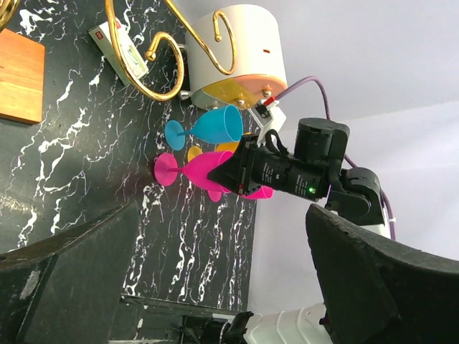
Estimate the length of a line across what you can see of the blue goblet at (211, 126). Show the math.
Physical size: about 18.4 cm
Edges: (164, 133), (242, 122)
Apparent size = sqrt((242 - 164)^2 + (133 - 122)^2) = 79 px
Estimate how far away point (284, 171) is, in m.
0.428
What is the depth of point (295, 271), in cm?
92.8
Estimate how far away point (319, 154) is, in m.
0.390
